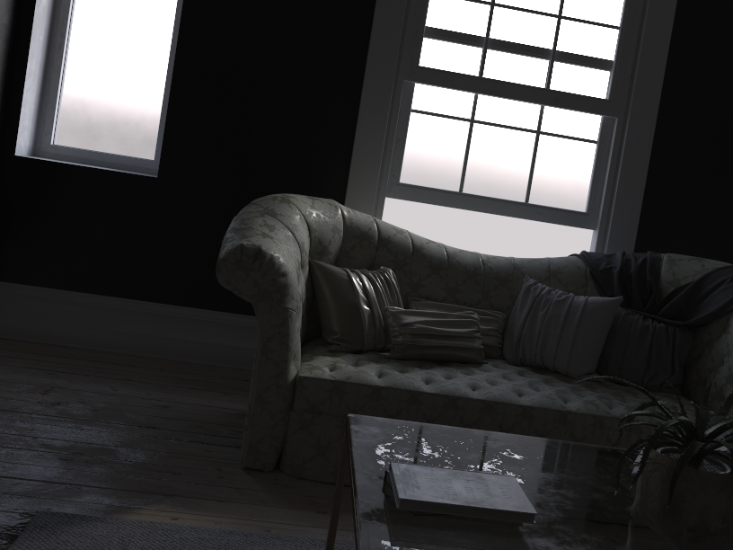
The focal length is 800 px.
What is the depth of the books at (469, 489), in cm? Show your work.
Endpoints: (384, 489), (533, 506)
Real span ≈ 34.2 cm
Span in pixels = √((533 − 384)² + (506 − 489)²) = 150 px
Distance from the camera = focal length × real span / span in pixels = 800 × 34.2 / 150 = 182.4 cm
